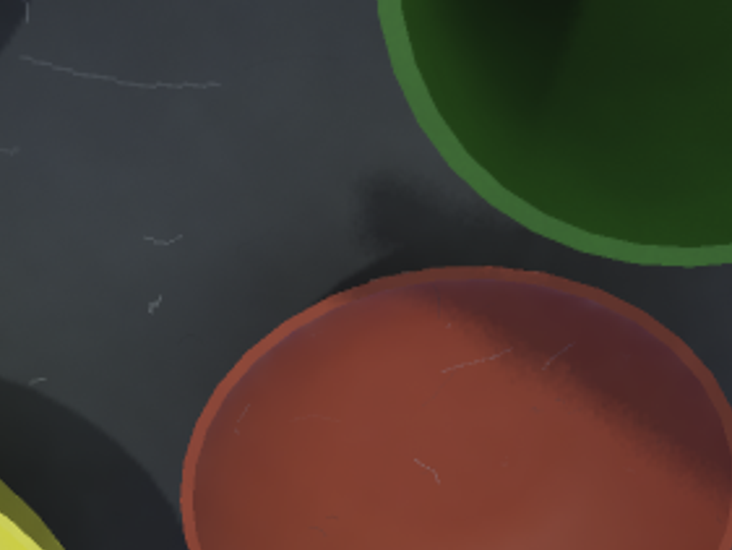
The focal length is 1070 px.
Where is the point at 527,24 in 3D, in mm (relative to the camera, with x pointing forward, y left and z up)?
(217, -31, 49)

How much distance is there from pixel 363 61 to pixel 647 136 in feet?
0.273

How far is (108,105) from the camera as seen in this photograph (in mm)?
249

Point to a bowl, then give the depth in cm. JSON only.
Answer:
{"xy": [462, 488], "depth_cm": 29.7}

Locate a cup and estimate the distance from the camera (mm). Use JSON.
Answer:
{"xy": [725, 22], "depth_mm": 203}

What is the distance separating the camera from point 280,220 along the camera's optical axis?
0.865 feet

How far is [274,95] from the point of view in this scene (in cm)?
24.9

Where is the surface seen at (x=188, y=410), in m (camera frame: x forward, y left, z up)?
(0.289, 0.048, -0.037)

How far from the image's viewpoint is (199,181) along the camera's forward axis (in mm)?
258

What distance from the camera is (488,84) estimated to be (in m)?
0.177

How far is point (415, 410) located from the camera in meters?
0.285

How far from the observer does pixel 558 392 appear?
28.3 centimetres

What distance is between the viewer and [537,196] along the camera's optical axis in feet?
0.510
